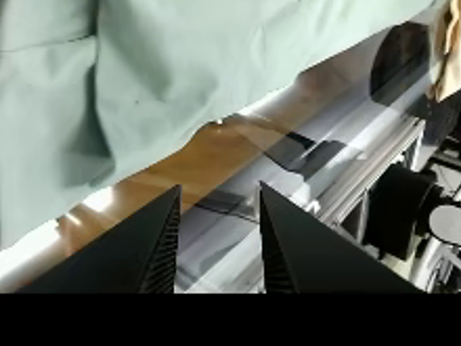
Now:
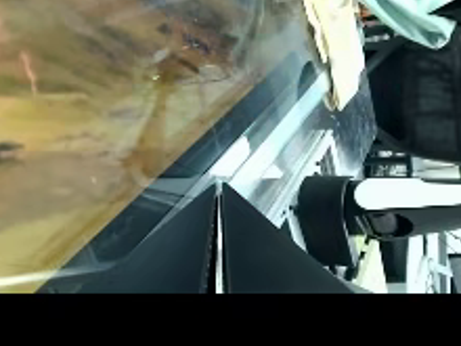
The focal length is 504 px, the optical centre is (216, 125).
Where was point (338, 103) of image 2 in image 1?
[439, 93]
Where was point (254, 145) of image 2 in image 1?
[358, 125]
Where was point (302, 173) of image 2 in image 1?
[388, 158]
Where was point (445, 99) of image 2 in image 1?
out of view
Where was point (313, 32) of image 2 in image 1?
[449, 20]
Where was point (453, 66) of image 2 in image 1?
out of view
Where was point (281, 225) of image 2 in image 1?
[355, 205]
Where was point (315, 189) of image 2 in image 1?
[395, 180]
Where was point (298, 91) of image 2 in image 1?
[412, 77]
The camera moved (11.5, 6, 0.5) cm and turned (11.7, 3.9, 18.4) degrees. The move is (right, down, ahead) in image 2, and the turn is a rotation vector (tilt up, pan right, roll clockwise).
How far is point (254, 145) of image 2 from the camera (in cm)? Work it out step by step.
Same point in image 1: (358, 125)
Lens distortion: small
With the camera's turn undone = (358, 125) rotated by (-11.7, -3.9, -18.4) degrees = (333, 187)
Disparity in x = 333 − 254 = 79 px
Pixels from centre = 333 − 216 = 117 px
Depth = (focal length × move right − pixels from centre × move ahead) ÷ disparity = (504 × 11.5 − 117 × 0.5) ÷ 79 = (5796 − 58.5) ÷ 79 = 5737.5 ÷ 79 = 72.6 cm
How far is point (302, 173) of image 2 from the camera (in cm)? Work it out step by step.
Same point in image 1: (388, 158)
Lens distortion: small
With the camera's turn undone = (388, 158) rotated by (-11.7, -3.9, -18.4) degrees = (373, 209)
Disparity in x = 373 − 302 = 71 px
Pixels from centre = 373 − 216 = 157 px
Depth = (focal length × move right − pixels from centre × move ahead) ÷ disparity = (504 × 11.5 − 157 × 0.5) ÷ 71 = (5796 − 78.5) ÷ 71 = 5717.5 ÷ 71 = 80.5 cm
